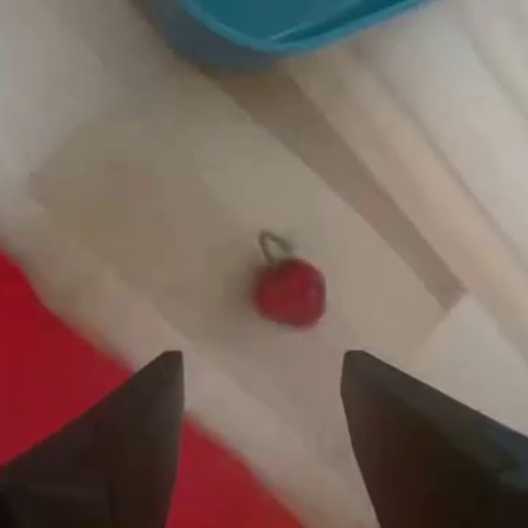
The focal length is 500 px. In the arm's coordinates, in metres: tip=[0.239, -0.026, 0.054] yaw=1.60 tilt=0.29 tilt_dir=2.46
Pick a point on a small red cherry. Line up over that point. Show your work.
Small red cherry: at (291, 291)
Spot straight below the gripper: (214, 306)
Error right in the picture: about 0.026 m
Error up in the picture: about 0.006 m
Picture right, in the arm's axes = (cos(yaw), sin(yaw)) = (cos(1.60), sin(1.60)) = (-0.029, 1.000)
Picture up, in the arm's axes = (-sin(yaw), cos(yaw)) = (-1.000, -0.029)
Move = error right * picture right + error up * picture up = 0.026 * (-0.029, 1.000) + 0.006 * (-1.000, -0.029) = (-0.007, 0.026) m
New position = tip + move = (0.239, -0.026) + (-0.007, 0.026) = (0.232, 0.000) m
Distance to move = sqrt((-0.007)^2 + 0.026^2) = 0.027 m
Lined up before the move (within 0.02 m)? 0.027 >= 0.02, so no
